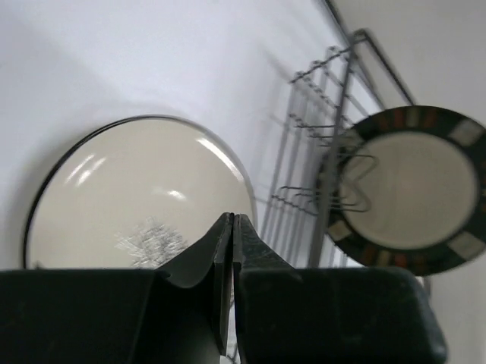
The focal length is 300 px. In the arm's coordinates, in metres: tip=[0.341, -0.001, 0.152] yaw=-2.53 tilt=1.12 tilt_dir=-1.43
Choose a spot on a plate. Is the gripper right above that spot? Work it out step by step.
Plate: pixel (142, 187)
Going straight down, the gripper lands at: (125, 211)
Error right in the image ≈ 0.015 m
Error up in the image ≈ 0.021 m
Image right, in the arm's axes = (cos(yaw), sin(yaw)) = (cos(-2.53), sin(-2.53)) = (-0.819, -0.574)
Image up, in the arm's axes = (-sin(yaw), cos(yaw)) = (0.574, -0.819)
Move = error right * image right + error up * image up = 0.015 * (-0.819, -0.574) + 0.021 * (0.574, -0.819) = (0.000, -0.026) m
Goal = tip + move = (0.341, -0.001) + (0.000, -0.026) = (0.341, -0.027) m
Length of the move = sqrt(0.000^2 + (-0.026)^2) = 0.026 m
Lined up (within 0.02 m)? 0.026 >= 0.02, so no
